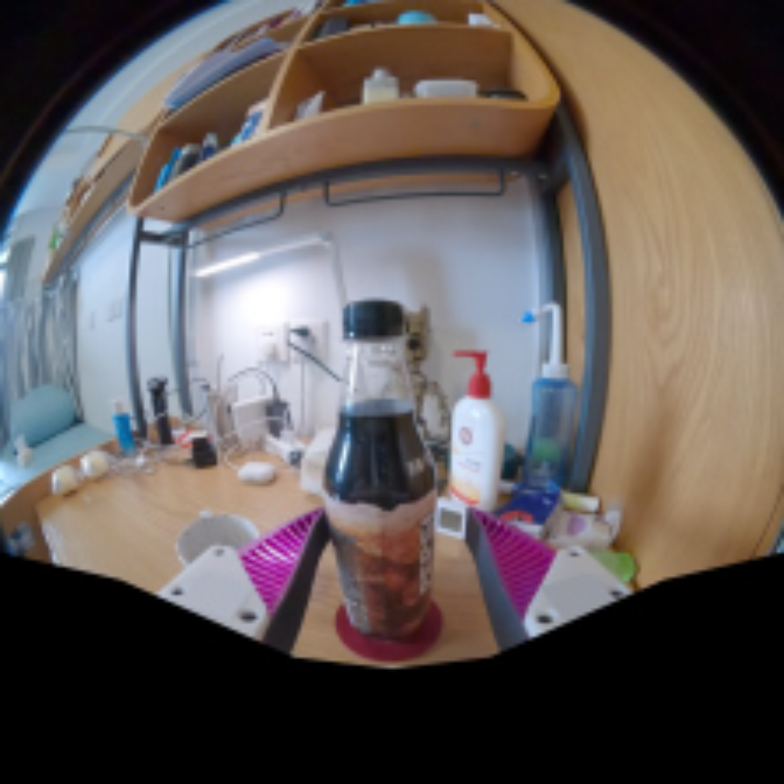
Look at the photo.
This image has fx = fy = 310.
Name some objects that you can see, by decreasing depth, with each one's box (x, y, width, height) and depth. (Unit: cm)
1. white power adapter: [231, 396, 42, 52], 55.0 cm
2. black small box: [192, 438, 25, 31], 47.0 cm
3. white computer mouse: [238, 462, 38, 21], 43.6 cm
4. small blue bottle: [522, 304, 56, 182], 38.9 cm
5. blue packet: [494, 483, 66, 42], 33.8 cm
6. white lotion pump bottle: [448, 350, 56, 161], 33.7 cm
7. red round coaster: [336, 602, 105, 60], 17.3 cm

